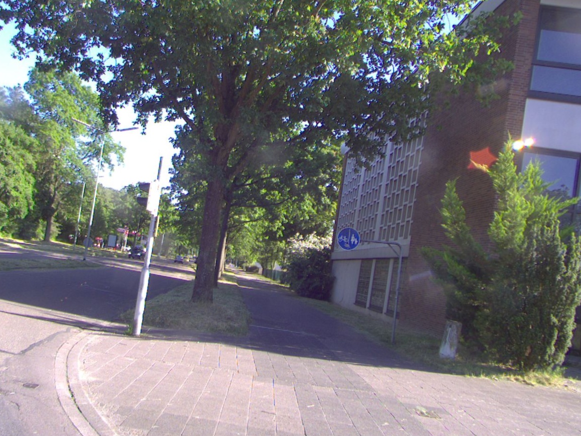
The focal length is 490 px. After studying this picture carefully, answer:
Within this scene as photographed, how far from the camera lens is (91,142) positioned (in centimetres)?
6965

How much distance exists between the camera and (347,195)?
3269 centimetres

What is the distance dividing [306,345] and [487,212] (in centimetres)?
630

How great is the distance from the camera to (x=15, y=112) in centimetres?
6699

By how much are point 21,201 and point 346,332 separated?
48878mm

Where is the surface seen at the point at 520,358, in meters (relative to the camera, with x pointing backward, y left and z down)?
(-10.54, -4.55, 2.75)

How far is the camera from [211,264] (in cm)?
1359

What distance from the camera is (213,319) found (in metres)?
11.8

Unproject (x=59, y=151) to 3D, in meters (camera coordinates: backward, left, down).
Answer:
(-60.05, 29.36, -8.17)

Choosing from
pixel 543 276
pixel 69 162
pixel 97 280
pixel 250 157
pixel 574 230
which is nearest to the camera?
pixel 543 276

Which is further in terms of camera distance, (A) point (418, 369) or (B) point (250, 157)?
(B) point (250, 157)

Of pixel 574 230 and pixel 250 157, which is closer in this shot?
pixel 574 230

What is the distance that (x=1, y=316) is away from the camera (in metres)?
8.57

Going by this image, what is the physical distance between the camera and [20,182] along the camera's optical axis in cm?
5297

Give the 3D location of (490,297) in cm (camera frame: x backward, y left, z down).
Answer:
(-1069, -401, 158)

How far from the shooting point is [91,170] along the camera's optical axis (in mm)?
68420

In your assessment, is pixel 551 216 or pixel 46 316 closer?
pixel 46 316

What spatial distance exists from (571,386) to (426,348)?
2.89 m

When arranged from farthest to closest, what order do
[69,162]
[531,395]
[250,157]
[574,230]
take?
[69,162] → [250,157] → [574,230] → [531,395]

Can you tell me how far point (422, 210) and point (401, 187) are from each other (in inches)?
146

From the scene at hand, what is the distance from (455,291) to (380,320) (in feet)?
33.9

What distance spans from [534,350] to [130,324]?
8.27m

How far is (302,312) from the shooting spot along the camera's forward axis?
66.5ft
